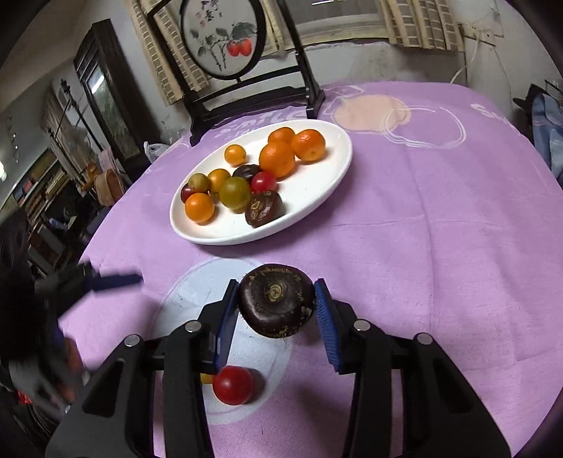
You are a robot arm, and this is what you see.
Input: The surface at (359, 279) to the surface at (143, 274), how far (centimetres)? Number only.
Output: 26.9
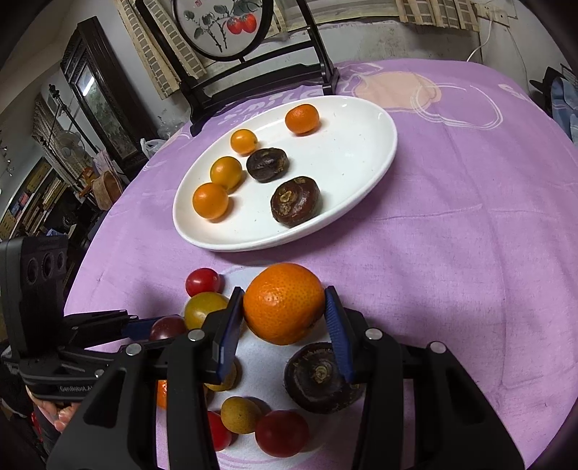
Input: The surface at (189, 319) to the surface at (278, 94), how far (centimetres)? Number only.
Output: 46.0
